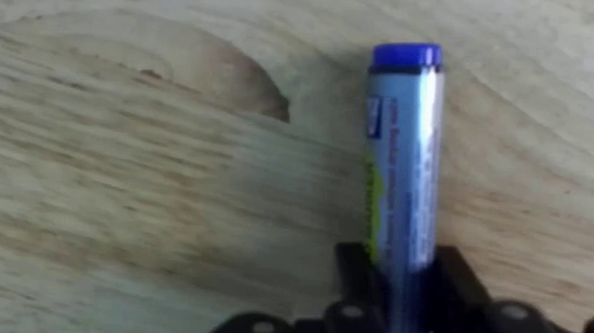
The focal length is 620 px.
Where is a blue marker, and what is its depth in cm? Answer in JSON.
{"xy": [408, 162], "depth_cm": 14.7}
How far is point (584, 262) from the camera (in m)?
0.174
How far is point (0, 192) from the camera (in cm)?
17.1
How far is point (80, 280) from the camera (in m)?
0.176
